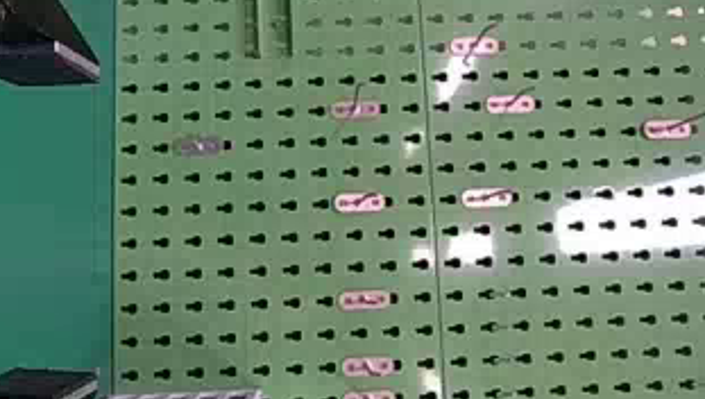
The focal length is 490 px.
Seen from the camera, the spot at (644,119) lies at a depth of 832mm.
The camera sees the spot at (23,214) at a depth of 491mm.
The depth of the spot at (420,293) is 761mm.
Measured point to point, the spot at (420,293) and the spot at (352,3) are 484mm apart.
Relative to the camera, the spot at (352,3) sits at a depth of 823mm.
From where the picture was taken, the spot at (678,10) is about 876mm away.
